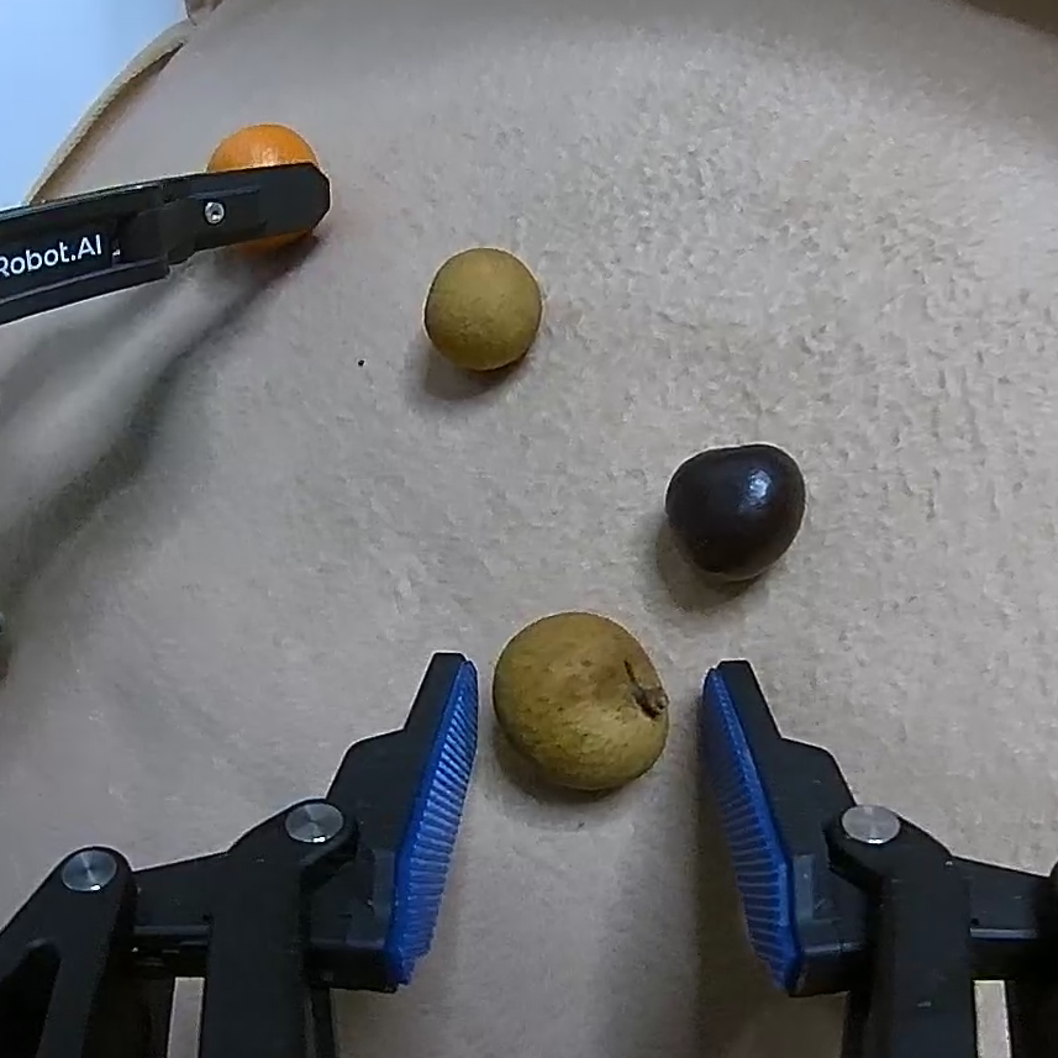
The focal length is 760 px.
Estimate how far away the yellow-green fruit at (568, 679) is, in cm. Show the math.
Actual size ≈ 2.9 cm
Endpoints: (539, 620), (621, 784)
Size in the image = √((621 − 539)² + (784 − 620)²) = 183 px
Depth = focal length × actual size / size in the image = 760 × 2.9 / 183 = 12.0 cm
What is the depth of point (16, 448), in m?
0.210
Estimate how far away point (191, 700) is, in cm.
15.6
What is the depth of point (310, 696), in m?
0.148
